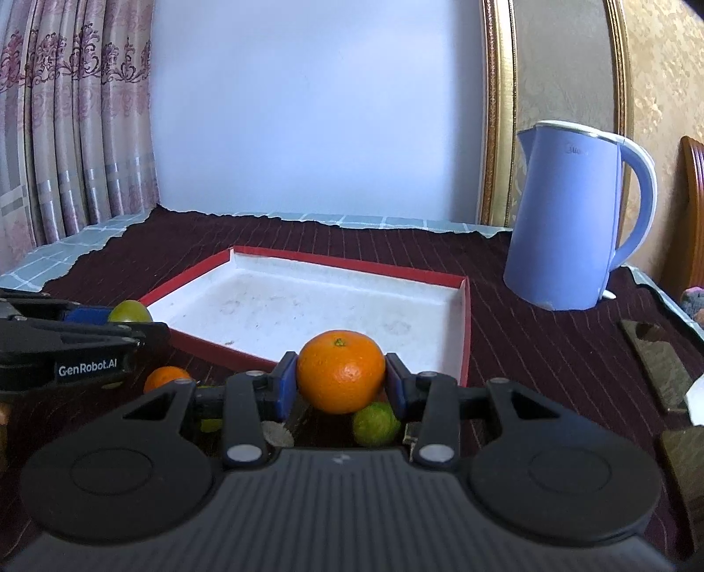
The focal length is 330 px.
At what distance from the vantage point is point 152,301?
1.052 ft

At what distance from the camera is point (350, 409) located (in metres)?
0.121

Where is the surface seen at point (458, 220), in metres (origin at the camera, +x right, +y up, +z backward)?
(0.334, 0.171, -0.887)

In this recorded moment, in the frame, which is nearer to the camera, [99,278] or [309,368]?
[309,368]

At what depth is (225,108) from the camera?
37.61 inches

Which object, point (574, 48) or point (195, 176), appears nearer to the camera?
point (574, 48)

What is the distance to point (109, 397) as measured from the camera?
0.219 meters

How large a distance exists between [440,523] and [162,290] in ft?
1.221

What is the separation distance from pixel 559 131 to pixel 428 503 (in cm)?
40.0

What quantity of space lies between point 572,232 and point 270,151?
90.1 cm

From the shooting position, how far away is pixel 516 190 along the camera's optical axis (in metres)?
0.700

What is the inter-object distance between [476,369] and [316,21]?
1.000 meters

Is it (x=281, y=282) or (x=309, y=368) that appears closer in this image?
(x=309, y=368)

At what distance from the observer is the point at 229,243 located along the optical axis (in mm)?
569

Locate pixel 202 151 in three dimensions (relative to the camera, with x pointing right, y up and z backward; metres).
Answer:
(-0.503, 0.469, -1.048)

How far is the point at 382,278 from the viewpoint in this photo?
1.259ft

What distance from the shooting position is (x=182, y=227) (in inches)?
26.12
